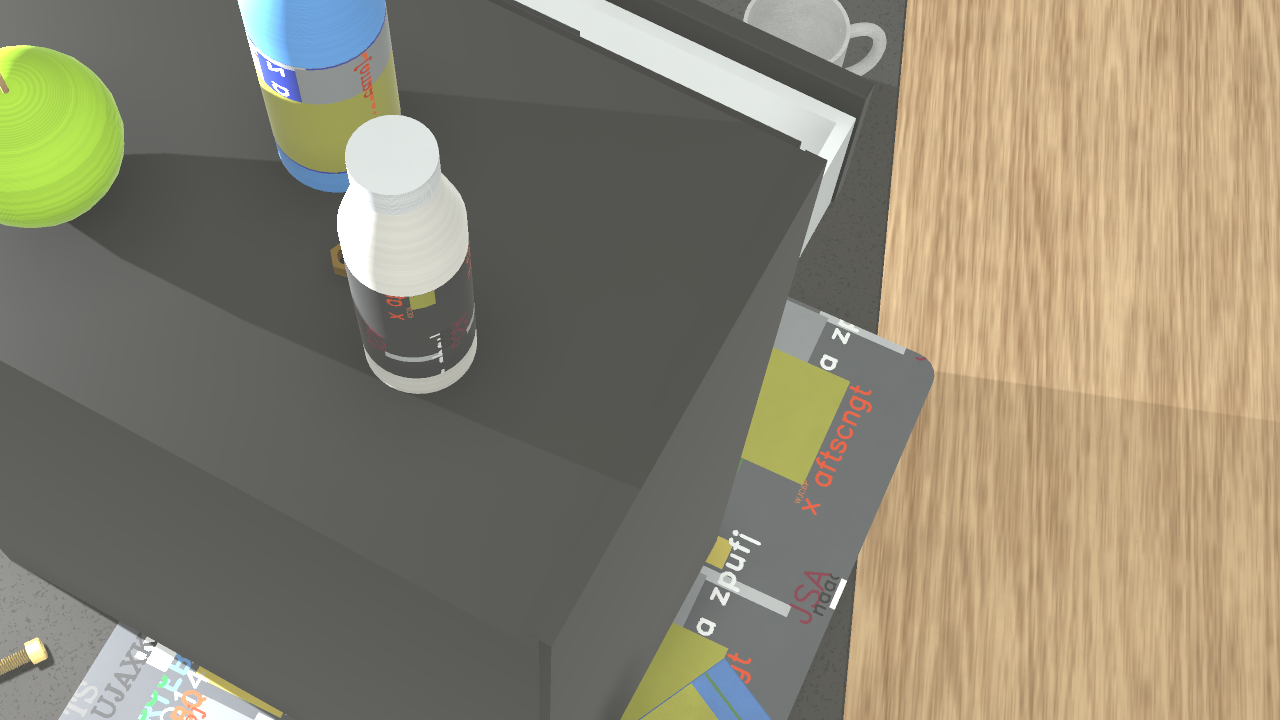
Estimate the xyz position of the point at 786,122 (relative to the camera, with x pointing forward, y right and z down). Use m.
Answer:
(0.939, 0.081, -0.131)

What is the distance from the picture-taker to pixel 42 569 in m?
1.113

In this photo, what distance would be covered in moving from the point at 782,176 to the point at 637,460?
14.3 centimetres

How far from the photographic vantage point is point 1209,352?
1.983 m

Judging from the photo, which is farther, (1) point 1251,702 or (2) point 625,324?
(1) point 1251,702

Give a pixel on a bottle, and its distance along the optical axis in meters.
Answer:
[407, 257], 0.572 meters

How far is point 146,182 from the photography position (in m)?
0.701

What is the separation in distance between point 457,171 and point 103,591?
0.487 m

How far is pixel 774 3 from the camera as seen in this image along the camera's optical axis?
4.195 feet

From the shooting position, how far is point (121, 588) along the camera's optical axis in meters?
1.011

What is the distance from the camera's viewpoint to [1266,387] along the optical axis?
196.8 centimetres

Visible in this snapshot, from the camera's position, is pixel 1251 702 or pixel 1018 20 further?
pixel 1018 20

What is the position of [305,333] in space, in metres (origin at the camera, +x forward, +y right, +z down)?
(0.676, -0.133, -0.010)

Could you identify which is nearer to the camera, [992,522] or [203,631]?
[203,631]

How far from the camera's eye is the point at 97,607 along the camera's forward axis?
3.729 ft

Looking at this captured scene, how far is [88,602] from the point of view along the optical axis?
1.138 metres

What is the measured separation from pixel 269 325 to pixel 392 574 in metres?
0.114

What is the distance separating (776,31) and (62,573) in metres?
0.653
